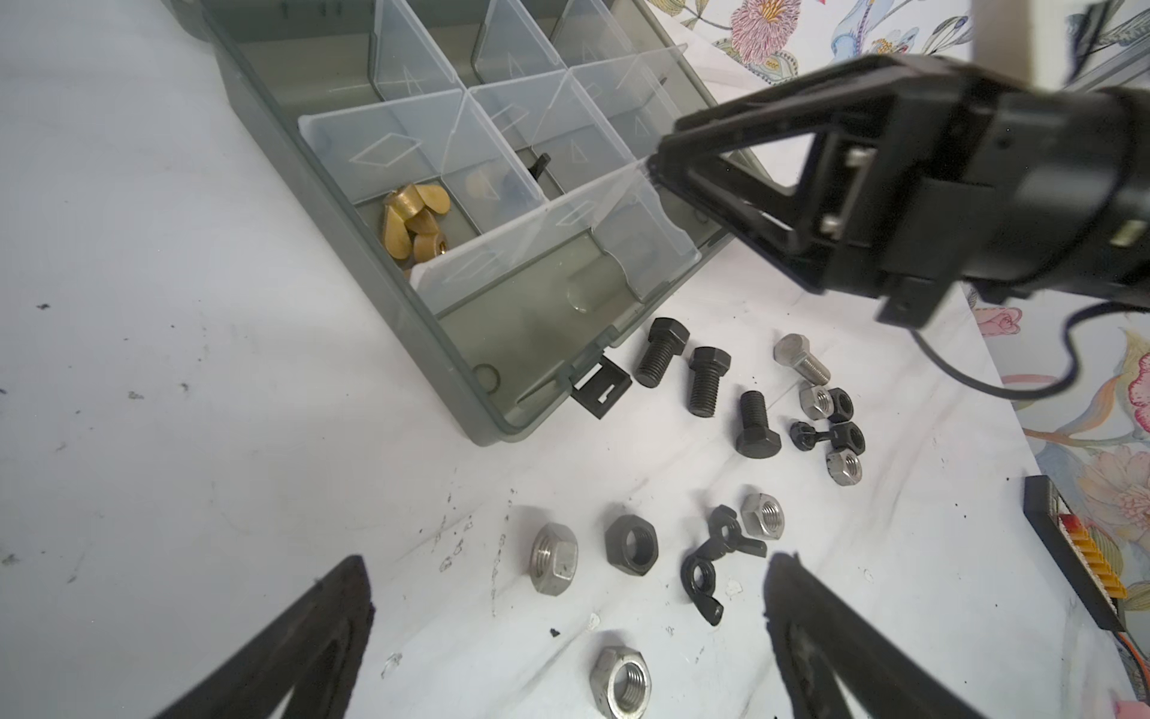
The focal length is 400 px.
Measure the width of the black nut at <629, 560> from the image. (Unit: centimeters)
around 2.7 centimetres
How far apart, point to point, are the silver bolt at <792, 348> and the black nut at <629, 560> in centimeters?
around 21.6 centimetres
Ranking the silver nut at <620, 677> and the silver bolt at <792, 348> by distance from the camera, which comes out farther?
the silver bolt
